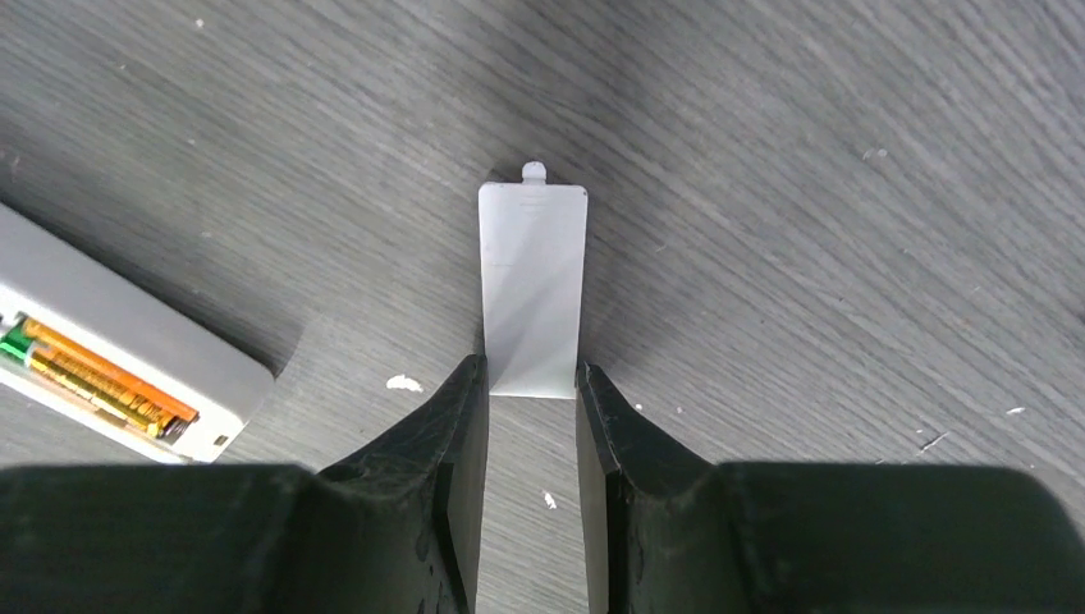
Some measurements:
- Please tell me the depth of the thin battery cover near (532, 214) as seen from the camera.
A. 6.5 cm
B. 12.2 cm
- B
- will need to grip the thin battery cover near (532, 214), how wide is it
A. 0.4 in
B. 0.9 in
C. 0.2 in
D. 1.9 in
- B
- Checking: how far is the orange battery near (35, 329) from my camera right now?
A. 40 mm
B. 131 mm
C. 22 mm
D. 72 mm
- B
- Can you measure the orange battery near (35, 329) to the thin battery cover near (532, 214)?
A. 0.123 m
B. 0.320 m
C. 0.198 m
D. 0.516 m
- A
